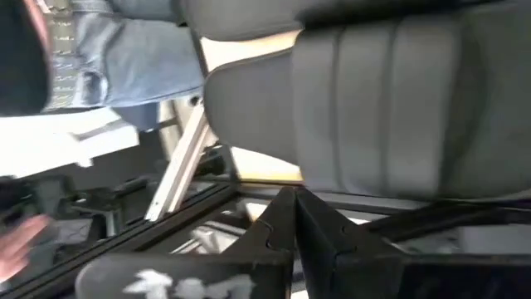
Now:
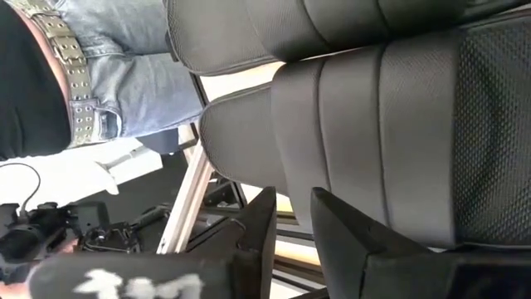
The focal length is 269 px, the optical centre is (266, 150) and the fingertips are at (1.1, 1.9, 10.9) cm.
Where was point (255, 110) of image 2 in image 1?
[263, 78]
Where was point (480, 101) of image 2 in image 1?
[471, 72]
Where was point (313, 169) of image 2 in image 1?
[324, 138]
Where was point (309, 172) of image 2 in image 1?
[320, 140]
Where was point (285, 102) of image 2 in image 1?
[304, 67]
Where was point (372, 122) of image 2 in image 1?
[383, 90]
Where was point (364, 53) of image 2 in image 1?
[380, 24]
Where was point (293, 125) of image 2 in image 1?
[308, 90]
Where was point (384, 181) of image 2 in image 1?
[385, 146]
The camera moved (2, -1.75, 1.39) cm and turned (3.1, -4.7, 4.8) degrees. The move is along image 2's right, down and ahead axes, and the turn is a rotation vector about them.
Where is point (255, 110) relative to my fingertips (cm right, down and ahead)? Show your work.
In image 1: (263, 78)
Lens distortion: small
Without the rotation = (263, 78) rotated by (-3.1, 4.7, -4.8) degrees = (280, 93)
Disparity in x = 280 − 255 = 25 px
Pixels from centre = 280 − 266 = 14 px
Depth = (focal length × move right − pixels from centre × move ahead) / disparity = (269 × 2 − 14 × 1.39) / 25 = (538 − 19.46) / 25 = 518.54 / 25 = 20.7 cm
Right of the camera = (x − centre x) × depth / focal length = (255 − 266) × 20.7 / 269 = -0.8 cm
Down from the camera = (y − centre y) × depth / focal length = (110 − 150) × 20.7 / 269 = -3.1 cm
Offset = (right, down, depth) − fingertips = (-0.8, -3.1, 20.7) − (1.1, 1.9, 10.9) = (-1.9, -5.0, 9.8) cm
Is that point where the fingertips would close? no
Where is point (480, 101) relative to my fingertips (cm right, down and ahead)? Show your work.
In image 1: (471, 72)
Lens distortion: small
Without the rotation = (471, 72) rotated by (-3.1, 4.7, -4.8) degrees = (497, 64)
Disparity in y = 64 − 101 = -37 px
Pixels from centre = 64 − 150 = -86 px
Depth = (focal length × move down − pixels from centre × move ahead) / disparity = (269 × (-1.75) − (-86) × 1.39) / (-37) = (-470.75 − (-119.54)) / (-37) = -351.21 / (-37) = 9.5 cm
Right of the camera ≈ 7.7 cm
Down from the camera ≈ -1.8 cm
Offset = (right, down, depth) − fingertips = (7.7, -1.8, 9.5) − (1.1, 1.9, 10.9) = (6.6, -3.7, -1.4) cm
Is that point where the fingertips would close? no
